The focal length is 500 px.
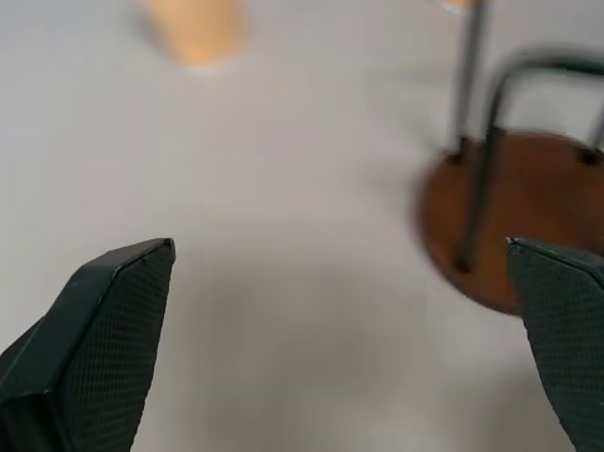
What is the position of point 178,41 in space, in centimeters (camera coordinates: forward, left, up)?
(33.2, 8.4, 12.6)

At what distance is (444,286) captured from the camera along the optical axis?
234mm

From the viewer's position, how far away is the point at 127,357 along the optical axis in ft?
0.25

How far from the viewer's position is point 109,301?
7.1 cm

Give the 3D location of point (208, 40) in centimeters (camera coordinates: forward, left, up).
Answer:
(33.0, 6.3, 12.6)

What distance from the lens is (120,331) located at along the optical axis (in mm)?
74

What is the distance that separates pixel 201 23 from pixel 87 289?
0.934ft

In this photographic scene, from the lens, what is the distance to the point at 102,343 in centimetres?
6.8

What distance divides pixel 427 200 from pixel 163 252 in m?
0.18

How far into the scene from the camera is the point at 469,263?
0.745ft

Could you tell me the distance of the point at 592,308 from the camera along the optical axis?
7.7 centimetres

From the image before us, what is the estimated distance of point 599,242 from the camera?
0.734ft

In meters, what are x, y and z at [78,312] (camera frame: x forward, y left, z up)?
(0.068, 0.031, -0.012)

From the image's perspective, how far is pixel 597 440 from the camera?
0.248 ft

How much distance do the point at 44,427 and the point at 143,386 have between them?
2.4 cm

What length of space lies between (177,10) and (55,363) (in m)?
0.29
